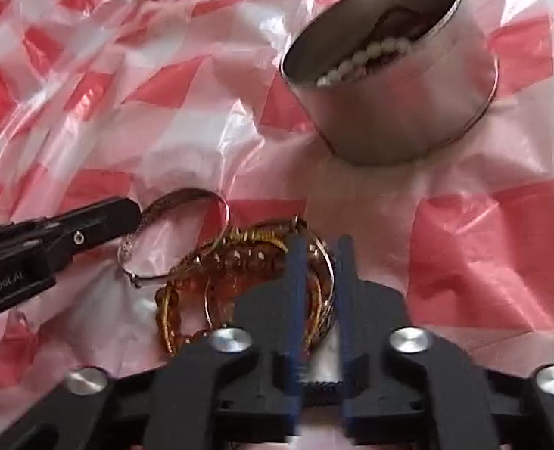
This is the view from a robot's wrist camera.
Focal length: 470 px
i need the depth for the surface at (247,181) Relative to the camera, the surface at (247,181) sits at a depth of 23.8 centimetres.
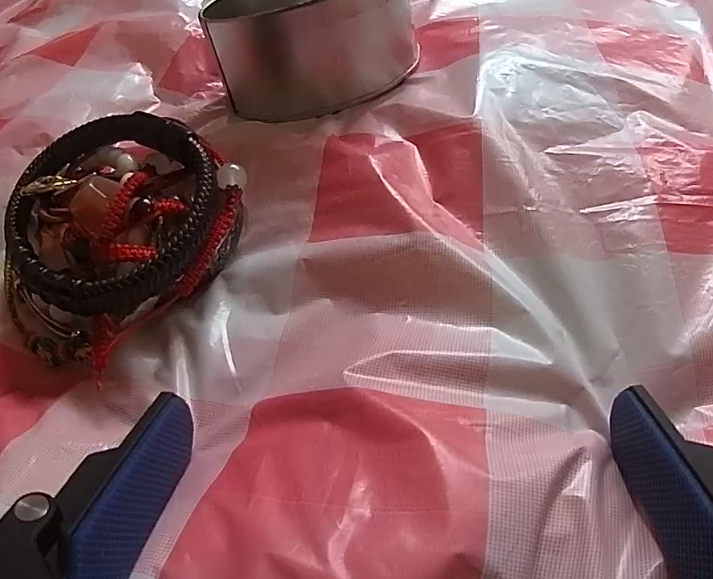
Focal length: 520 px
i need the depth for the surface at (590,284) Relative to the camera, the surface at (590,284) sits at a depth of 12.7 centimetres.
